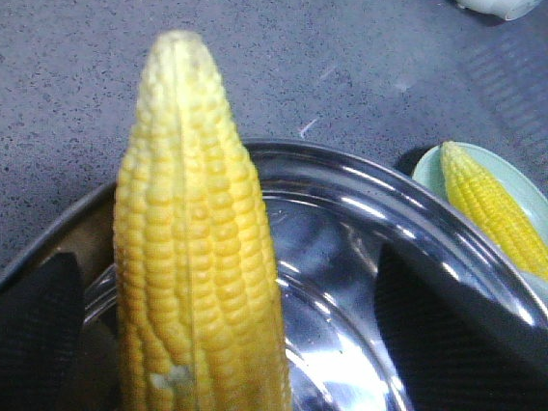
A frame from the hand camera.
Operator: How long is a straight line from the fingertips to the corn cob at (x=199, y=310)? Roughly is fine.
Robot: 13 millimeters
